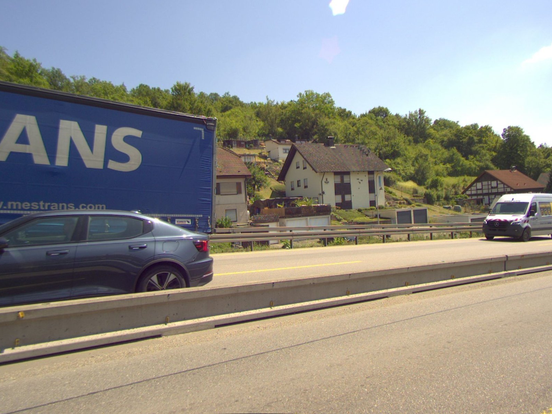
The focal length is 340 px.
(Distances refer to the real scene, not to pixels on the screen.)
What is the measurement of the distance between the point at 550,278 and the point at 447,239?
10.7 metres

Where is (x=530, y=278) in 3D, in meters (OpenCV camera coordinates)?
(5.71, 1.54, 7.92)

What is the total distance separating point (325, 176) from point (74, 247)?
46587 mm

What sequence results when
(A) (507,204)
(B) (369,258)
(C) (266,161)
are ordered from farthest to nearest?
1. (C) (266,161)
2. (A) (507,204)
3. (B) (369,258)

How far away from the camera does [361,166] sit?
170 feet

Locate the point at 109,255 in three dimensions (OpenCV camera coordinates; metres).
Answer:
(-2.25, 0.63, 4.47)

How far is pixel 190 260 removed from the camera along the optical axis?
5.13 metres

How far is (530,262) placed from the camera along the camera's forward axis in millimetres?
9396

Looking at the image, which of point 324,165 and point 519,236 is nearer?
point 519,236

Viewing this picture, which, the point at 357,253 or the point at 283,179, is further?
the point at 283,179

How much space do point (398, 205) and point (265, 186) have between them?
21.3 meters

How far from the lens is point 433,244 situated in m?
15.3

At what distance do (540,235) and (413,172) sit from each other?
62149 mm

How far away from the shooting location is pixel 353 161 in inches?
2077

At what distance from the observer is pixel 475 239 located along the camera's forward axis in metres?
17.9

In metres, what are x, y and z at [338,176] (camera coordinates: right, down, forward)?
(9.28, -4.34, 50.76)

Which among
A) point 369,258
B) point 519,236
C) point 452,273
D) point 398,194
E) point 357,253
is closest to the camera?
point 452,273

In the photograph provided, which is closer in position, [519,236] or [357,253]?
[357,253]

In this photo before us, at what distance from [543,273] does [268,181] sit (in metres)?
45.3

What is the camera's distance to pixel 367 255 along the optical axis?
455 inches

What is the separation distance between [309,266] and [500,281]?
4.22 meters

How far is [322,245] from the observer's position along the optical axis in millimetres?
14824

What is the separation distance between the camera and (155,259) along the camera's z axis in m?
4.83
